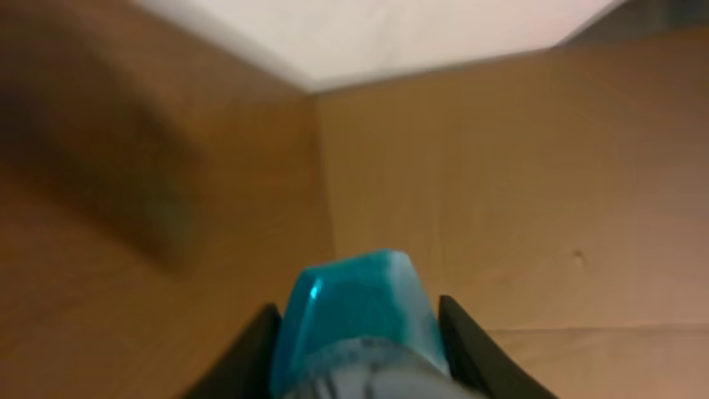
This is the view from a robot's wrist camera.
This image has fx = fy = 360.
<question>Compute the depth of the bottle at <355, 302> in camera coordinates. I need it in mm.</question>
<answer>about 83 millimeters</answer>
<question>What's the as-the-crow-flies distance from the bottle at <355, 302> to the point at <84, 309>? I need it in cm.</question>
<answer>about 13.1 centimeters</answer>
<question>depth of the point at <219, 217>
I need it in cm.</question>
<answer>about 25.8 centimeters</answer>
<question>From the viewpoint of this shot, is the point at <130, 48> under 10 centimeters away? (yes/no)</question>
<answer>no</answer>
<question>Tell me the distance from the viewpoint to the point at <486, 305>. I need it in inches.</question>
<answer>about 19.8 inches</answer>
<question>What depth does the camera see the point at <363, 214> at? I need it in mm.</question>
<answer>about 532 millimeters</answer>
